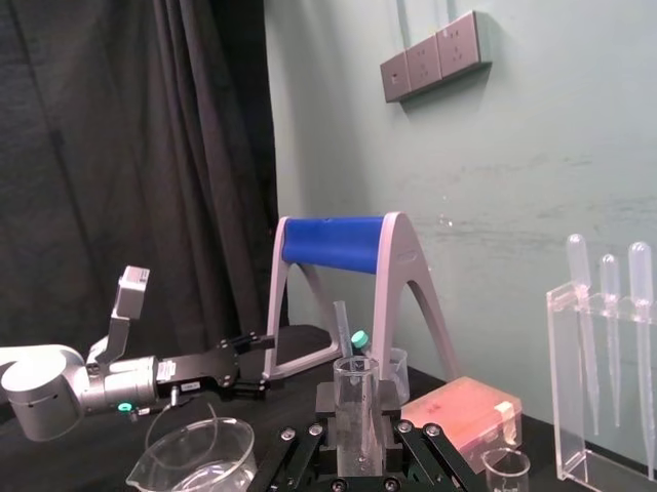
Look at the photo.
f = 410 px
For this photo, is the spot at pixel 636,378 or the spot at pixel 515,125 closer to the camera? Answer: the spot at pixel 636,378
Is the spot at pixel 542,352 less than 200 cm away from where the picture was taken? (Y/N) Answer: Y
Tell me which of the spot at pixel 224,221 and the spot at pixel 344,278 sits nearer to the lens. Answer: the spot at pixel 224,221
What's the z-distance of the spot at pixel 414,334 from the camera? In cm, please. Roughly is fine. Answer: approx. 105 cm
